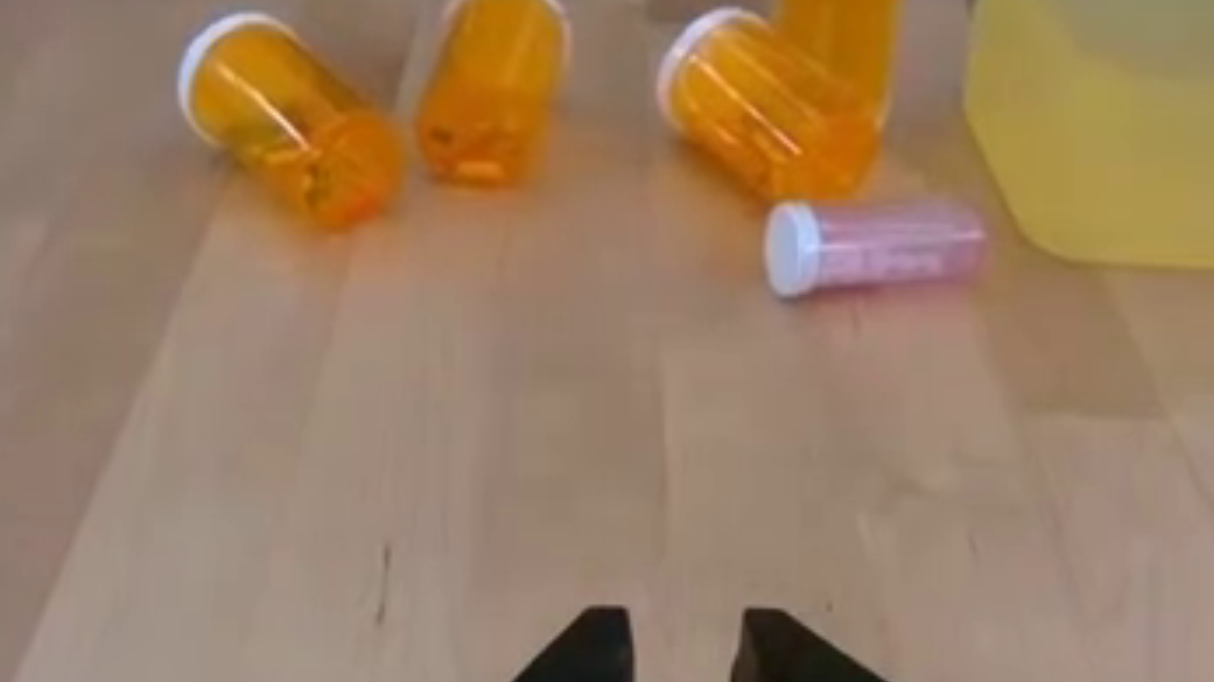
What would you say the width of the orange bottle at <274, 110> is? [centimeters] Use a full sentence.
To fit around the orange bottle at <274, 110>, the fingers should spread 4.2 cm.
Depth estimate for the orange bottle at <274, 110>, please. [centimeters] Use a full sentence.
In this image, the depth of the orange bottle at <274, 110> is roughly 34.7 cm.
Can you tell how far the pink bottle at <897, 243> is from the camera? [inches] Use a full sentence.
The pink bottle at <897, 243> sits 13.4 in from the camera.
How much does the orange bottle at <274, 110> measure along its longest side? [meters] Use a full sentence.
End to end, the orange bottle at <274, 110> spans about 0.079 m.
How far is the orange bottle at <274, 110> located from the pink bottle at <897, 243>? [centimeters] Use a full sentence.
The Euclidean distance from the orange bottle at <274, 110> to the pink bottle at <897, 243> measures 19.4 cm.
